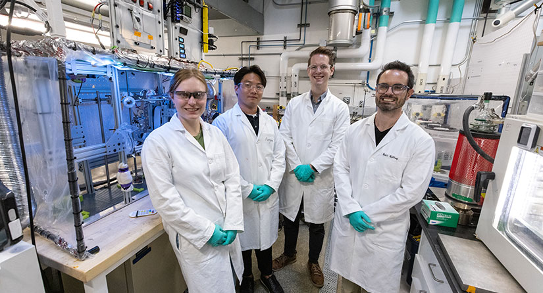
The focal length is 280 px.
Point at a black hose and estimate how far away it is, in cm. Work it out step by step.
Location: (471, 137)
Opposite edges: (464, 112), (491, 163)
Apparent size = √((491 - 464)² + (163 - 112)²) = 58 px
True size ≈ 24.3 cm
Distance from the camera = focal length × true size / apparent size = 280 × 24.3 / 58 = 117.3 cm
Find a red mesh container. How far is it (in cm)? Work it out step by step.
Location: (471, 157)
Opposite edges: (455, 180), (490, 133)
Apparent size = √((490 - 455)² + (180 - 133)²) = 59 px
True size ≈ 26.9 cm
Distance from the camera = focal length × true size / apparent size = 280 × 26.9 / 59 = 127.7 cm
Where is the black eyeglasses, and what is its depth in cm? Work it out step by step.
Location: (395, 88)
Opposite edges: (376, 88), (410, 88)
Apparent size = 410 - 376 = 34 px
True size ≈ 14.5 cm
Distance from the camera = focal length × true size / apparent size = 280 × 14.5 / 34 = 119.4 cm
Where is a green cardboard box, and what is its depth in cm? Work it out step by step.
Location: (439, 213)
Opposite edges: (421, 207), (457, 221)
Apparent size = √((457 - 421)² + (221 - 207)²) = 39 px
True size ≈ 16.1 cm
Distance from the camera = focal length × true size / apparent size = 280 × 16.1 / 39 = 115.6 cm
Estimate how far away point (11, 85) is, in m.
0.963
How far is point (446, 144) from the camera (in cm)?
185.2
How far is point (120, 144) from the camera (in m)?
1.324
